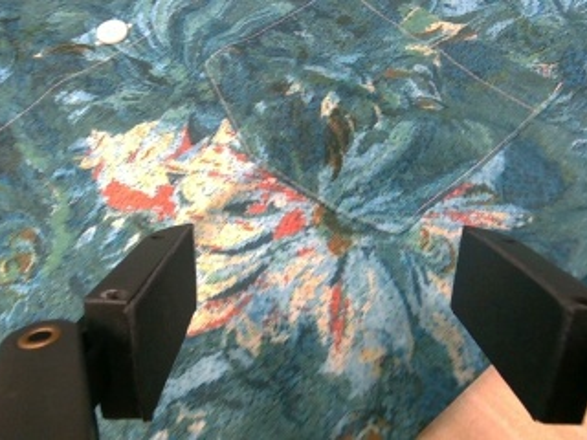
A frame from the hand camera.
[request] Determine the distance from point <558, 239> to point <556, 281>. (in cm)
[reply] Approximately 6 cm.
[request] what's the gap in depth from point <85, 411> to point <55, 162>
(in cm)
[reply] I'd say 10 cm.
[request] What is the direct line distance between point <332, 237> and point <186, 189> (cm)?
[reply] That's roughly 5 cm.
